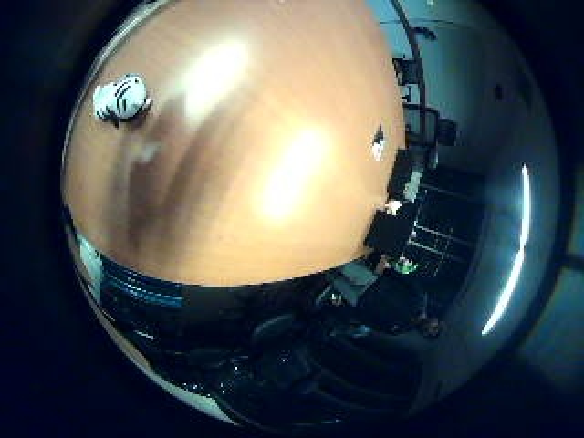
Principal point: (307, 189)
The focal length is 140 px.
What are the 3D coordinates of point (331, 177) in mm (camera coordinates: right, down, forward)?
(70, -26, 431)

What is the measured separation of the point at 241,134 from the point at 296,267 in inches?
16.84

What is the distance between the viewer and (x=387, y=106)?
2.278 feet

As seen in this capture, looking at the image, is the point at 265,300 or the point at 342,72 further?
the point at 265,300

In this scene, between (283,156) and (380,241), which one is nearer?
(283,156)

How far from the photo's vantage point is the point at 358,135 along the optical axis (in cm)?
49.6

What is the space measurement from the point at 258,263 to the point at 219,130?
308mm

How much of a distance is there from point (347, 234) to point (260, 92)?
681 millimetres

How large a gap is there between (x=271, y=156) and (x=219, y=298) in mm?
1677

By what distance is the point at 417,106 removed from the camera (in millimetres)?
1063

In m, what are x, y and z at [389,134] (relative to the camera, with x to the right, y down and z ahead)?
(0.543, -0.352, 0.807)

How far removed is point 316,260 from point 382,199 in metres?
0.793

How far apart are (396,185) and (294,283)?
1991 mm

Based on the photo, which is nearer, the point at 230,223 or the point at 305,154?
the point at 230,223

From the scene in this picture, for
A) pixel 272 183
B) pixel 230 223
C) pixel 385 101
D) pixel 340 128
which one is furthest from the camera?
pixel 385 101

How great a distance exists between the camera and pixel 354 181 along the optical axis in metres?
0.562

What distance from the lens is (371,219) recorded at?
0.938 metres

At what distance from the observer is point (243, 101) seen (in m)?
0.195

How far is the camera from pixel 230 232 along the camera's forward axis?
0.237 metres

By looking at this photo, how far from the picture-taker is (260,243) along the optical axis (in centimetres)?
29.4

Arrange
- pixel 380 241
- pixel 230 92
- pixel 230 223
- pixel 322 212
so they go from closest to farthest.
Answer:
pixel 230 92 < pixel 230 223 < pixel 322 212 < pixel 380 241

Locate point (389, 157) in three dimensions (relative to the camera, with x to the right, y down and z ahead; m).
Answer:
(0.595, -0.210, 0.912)

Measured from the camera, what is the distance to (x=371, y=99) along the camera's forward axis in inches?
20.45
